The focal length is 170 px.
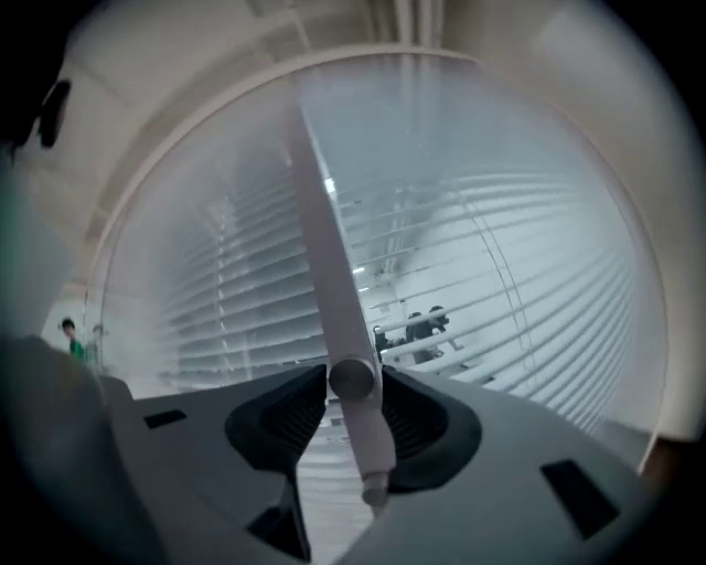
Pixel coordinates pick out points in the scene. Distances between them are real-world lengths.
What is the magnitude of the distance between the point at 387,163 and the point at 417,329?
0.20 meters

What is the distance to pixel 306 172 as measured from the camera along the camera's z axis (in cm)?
17.6

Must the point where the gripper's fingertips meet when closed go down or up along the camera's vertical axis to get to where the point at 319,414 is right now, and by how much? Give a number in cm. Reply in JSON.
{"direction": "down", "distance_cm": 3.3}

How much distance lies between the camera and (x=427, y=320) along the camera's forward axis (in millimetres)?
142

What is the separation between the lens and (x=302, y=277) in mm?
175

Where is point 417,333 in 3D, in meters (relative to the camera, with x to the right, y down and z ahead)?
(0.057, 0.045, 0.139)

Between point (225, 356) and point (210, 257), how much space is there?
0.15m

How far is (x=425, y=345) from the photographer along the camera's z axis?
0.13 meters

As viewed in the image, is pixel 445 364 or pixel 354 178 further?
pixel 354 178

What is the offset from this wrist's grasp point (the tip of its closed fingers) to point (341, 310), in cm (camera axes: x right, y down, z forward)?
(-0.2, -3.2, 2.2)

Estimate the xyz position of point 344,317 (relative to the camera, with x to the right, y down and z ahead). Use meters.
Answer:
(-0.007, 0.026, 0.126)

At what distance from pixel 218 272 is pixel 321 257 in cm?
16.9

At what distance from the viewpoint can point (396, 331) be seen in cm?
14.1

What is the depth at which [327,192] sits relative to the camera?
0.531 feet

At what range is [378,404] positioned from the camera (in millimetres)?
108

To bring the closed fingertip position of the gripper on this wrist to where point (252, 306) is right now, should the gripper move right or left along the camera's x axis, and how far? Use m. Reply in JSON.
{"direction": "left", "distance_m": 0.110}

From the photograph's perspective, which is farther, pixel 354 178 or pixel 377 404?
pixel 354 178

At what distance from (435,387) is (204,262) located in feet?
1.03

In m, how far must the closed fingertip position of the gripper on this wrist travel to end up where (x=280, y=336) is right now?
0.09

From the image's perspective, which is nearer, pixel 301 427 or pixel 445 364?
pixel 301 427

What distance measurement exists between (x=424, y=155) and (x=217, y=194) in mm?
344

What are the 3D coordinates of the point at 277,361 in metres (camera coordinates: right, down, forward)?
(-0.079, 0.082, 0.156)

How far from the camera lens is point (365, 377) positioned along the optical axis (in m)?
0.10

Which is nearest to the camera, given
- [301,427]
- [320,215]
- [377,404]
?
[301,427]

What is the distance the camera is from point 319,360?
0.495ft

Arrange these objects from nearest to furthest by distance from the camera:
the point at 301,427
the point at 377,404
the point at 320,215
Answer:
the point at 301,427 < the point at 377,404 < the point at 320,215

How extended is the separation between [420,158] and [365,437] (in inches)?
12.50
